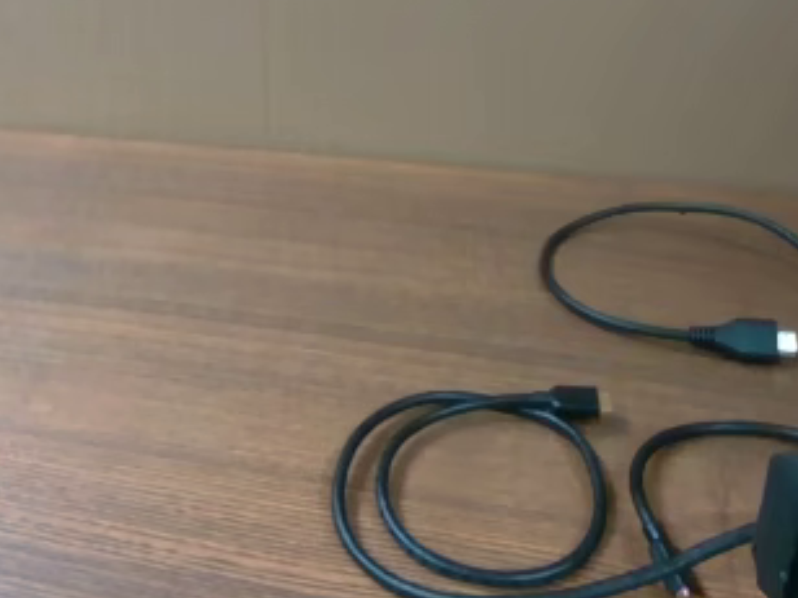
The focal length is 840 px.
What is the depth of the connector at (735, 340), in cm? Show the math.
Real size ≈ 5.0 cm
Edges: (690, 340), (796, 340)
Size in pixels = 796 - 690 = 106 px
Depth = focal length × real size / size in pixels = 840 × 5.0 / 106 = 39.6 cm
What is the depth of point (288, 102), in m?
0.647
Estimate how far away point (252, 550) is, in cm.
31.4
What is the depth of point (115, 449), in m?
0.362
